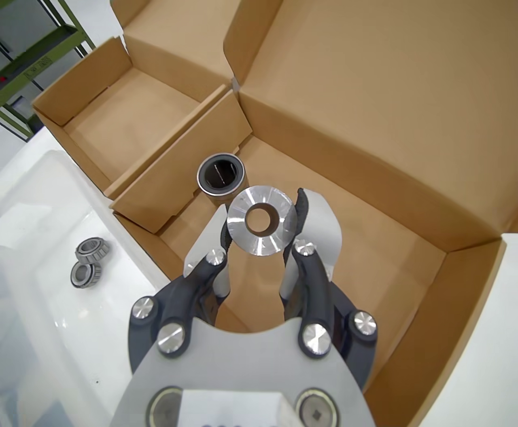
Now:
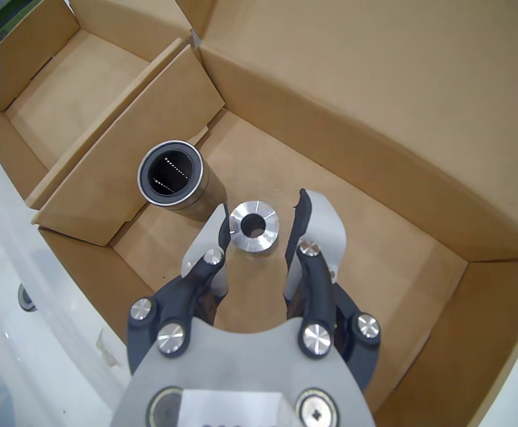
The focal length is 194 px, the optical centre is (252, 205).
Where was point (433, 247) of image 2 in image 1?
[416, 241]
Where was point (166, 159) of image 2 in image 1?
[215, 166]
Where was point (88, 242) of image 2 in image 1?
[143, 229]
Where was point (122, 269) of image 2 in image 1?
[168, 252]
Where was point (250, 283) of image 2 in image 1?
[270, 266]
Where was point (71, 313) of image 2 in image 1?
[117, 291]
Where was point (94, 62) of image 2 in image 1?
[146, 95]
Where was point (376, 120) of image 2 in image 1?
[362, 143]
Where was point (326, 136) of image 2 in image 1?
[329, 154]
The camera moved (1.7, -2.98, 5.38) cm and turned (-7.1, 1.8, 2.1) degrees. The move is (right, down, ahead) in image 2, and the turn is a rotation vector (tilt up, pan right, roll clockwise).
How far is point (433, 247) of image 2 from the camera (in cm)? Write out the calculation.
Match in image 1: (416, 241)
Lens distortion: too large to triangulate
Depth ≈ 15.8 cm
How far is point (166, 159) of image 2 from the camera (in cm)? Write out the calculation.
Match in image 1: (215, 166)
Lens distortion: small
Without the rotation = (215, 166) rotated by (7.1, -1.8, -2.1) degrees = (205, 141)
Parallax in x = 205 − 166 = 39 px
Pixels from centre = 205 − 252 = -47 px
Depth = (focal length × move right − pixels from centre × move ahead) / parallax = (194 × 1.7 − (-47) × 5.38) / 39 = (329.8 − (-252.86)) / 39 = 582.66 / 39 = 14.9 cm
